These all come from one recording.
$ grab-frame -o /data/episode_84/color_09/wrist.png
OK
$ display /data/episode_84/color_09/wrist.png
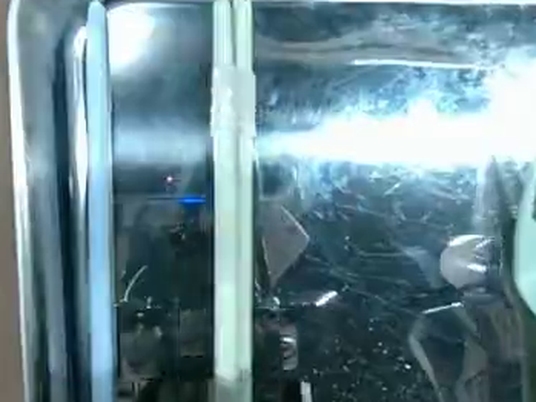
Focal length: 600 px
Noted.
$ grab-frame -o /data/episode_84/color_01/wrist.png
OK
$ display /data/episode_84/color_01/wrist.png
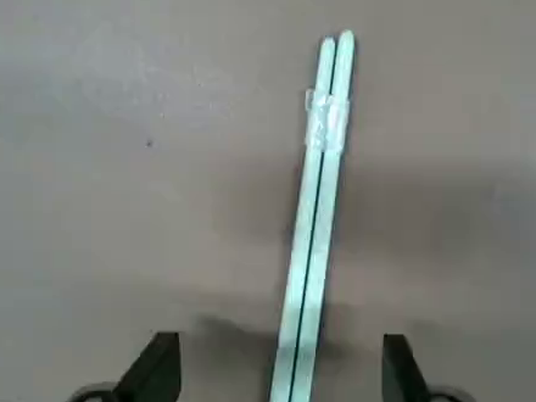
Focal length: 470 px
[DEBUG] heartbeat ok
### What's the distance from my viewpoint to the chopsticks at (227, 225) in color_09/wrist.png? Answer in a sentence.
As far as I can tell, the chopsticks at (227, 225) in color_09/wrist.png is 167 mm from the camera.

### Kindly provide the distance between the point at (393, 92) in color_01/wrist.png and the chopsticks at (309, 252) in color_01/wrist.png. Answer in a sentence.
The direct distance between the point at (393, 92) in color_01/wrist.png and the chopsticks at (309, 252) in color_01/wrist.png works out to 65 mm.

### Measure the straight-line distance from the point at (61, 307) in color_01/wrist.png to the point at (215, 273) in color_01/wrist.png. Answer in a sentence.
As the crow flies, the point at (61, 307) in color_01/wrist.png to the point at (215, 273) in color_01/wrist.png is 60 mm.

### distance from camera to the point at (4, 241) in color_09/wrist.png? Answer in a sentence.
The camera is separated from the point at (4, 241) in color_09/wrist.png by 173 mm.

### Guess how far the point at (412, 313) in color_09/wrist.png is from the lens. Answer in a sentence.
As far as I can tell, the point at (412, 313) in color_09/wrist.png is 180 mm from the camera.

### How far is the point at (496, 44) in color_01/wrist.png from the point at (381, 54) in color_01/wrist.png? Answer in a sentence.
The distance separating the point at (496, 44) in color_01/wrist.png and the point at (381, 54) in color_01/wrist.png is roughly 41 mm.

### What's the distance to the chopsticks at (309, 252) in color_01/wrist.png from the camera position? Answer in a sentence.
The scene depth at the chopsticks at (309, 252) in color_01/wrist.png is 172 mm.

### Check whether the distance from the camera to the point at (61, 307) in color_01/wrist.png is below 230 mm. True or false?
True.

